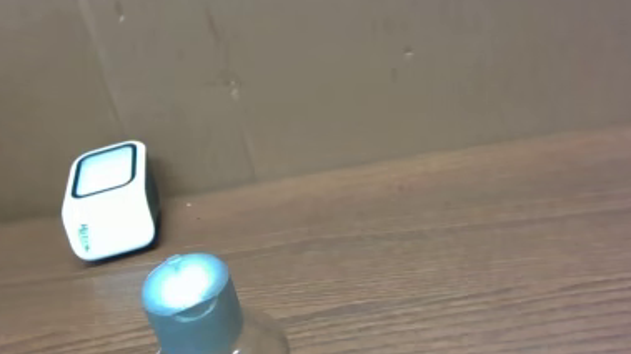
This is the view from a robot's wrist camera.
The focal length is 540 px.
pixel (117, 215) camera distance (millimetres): 521
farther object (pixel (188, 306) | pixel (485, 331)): pixel (485, 331)
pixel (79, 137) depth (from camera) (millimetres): 650
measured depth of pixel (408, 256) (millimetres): 446
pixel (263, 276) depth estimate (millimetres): 461
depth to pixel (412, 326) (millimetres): 372
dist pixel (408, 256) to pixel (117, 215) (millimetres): 284
